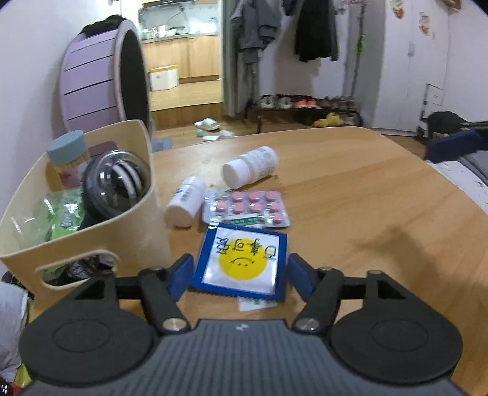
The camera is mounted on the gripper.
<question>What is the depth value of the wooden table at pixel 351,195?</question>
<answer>23.7 cm</answer>
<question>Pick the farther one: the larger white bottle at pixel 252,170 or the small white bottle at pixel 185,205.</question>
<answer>The larger white bottle</answer>
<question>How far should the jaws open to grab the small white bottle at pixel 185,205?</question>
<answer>2.7 cm</answer>
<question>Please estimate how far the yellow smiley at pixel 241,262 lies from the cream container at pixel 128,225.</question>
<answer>8.3 cm</answer>
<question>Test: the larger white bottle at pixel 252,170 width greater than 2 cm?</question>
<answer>Yes</answer>
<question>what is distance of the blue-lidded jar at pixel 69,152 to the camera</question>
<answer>18.0 cm</answer>
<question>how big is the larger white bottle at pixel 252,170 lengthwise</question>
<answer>6.5 cm</answer>
